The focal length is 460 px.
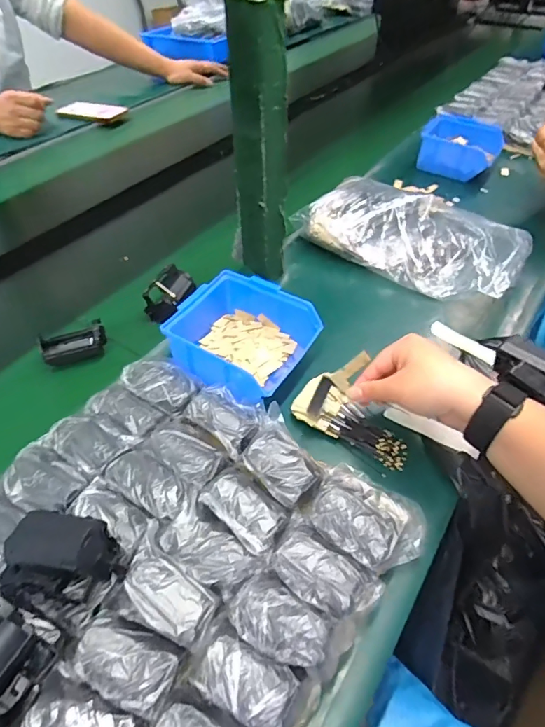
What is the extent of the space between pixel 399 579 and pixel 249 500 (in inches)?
5.53

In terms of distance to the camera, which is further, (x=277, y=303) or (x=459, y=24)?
(x=459, y=24)

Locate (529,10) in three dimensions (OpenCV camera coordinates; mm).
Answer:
(1020, -1401, 1813)

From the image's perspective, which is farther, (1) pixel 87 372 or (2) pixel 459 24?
(2) pixel 459 24

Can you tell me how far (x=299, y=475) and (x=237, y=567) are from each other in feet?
0.29

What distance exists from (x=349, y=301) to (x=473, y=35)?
1.82 metres

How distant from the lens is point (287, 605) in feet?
1.03

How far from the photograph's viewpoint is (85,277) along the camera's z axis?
1.02 meters

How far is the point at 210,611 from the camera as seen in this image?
0.32 meters

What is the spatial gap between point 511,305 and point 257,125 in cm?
39.9

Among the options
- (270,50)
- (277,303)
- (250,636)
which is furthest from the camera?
(277,303)

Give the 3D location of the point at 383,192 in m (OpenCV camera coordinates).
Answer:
(0.162, -0.250, 0.668)

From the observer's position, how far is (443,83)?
6.080 ft

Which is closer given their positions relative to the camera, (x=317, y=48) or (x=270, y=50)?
(x=270, y=50)

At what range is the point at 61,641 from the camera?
31.5cm

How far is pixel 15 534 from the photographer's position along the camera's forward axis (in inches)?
13.08

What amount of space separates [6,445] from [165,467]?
29.6 cm

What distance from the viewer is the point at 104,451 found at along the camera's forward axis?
0.40 metres

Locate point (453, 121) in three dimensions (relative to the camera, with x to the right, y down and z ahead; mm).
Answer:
(351, -470, 888)

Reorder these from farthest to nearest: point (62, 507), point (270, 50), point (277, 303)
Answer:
1. point (277, 303)
2. point (270, 50)
3. point (62, 507)

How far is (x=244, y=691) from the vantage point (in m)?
0.28

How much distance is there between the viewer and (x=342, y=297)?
63.4 cm

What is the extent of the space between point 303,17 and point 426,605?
1924 millimetres
